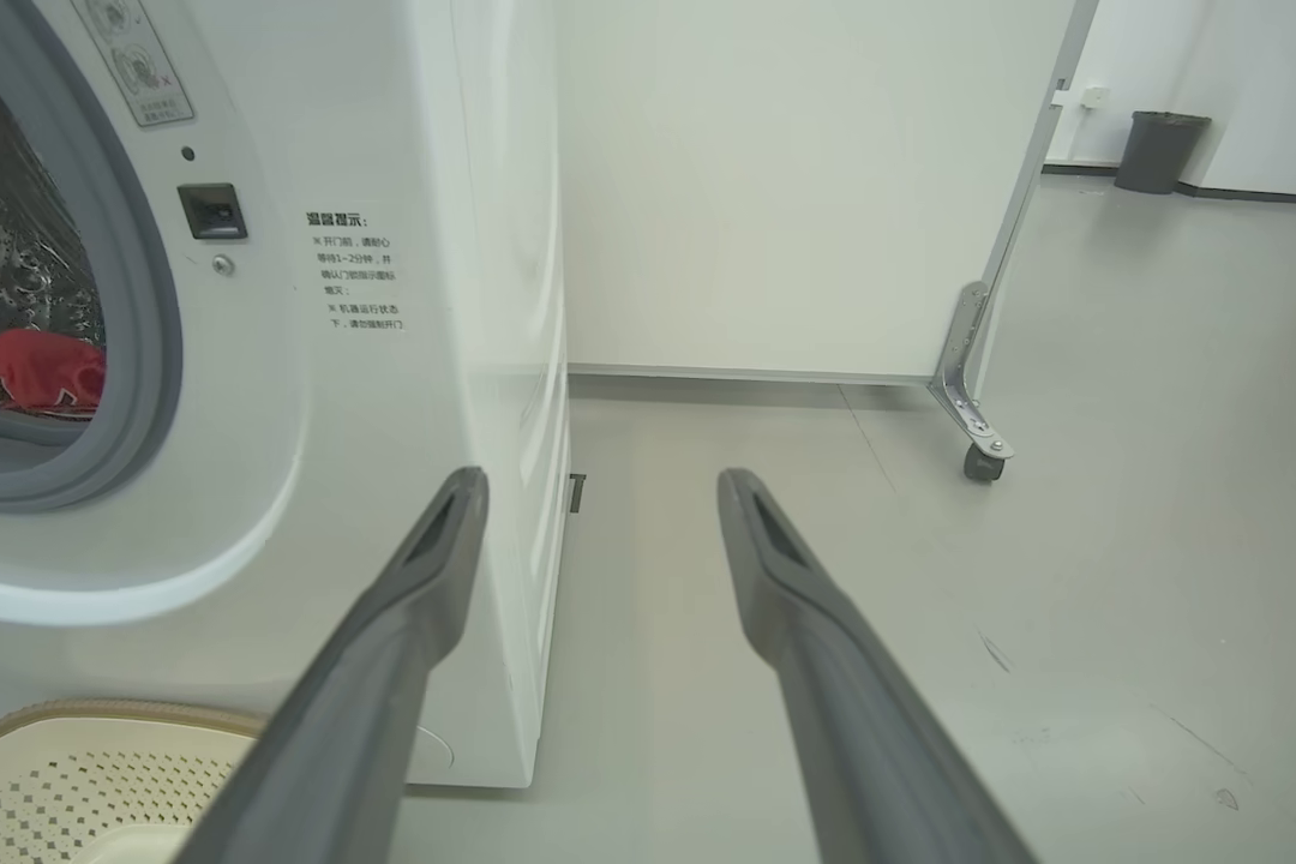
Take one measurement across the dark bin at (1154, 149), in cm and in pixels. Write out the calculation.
Physical size ~ 23.1 cm
Endpoints: (1126, 142), (1188, 159)
Apparent size = sqrt((1188 - 1126)**2 + (159 - 142)**2) = 64 px
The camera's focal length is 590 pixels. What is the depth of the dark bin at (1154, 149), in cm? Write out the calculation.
Depth = focal length * physical size / apparent size = 590 * 23.1 / 64 = 213.0 cm
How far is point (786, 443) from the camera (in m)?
0.866
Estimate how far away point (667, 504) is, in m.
0.755
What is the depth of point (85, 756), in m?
0.393
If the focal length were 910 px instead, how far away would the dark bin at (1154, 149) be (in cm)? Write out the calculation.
Depth = focal length * physical size / apparent size = 910 * 23.1 / 64 = 328.5 cm
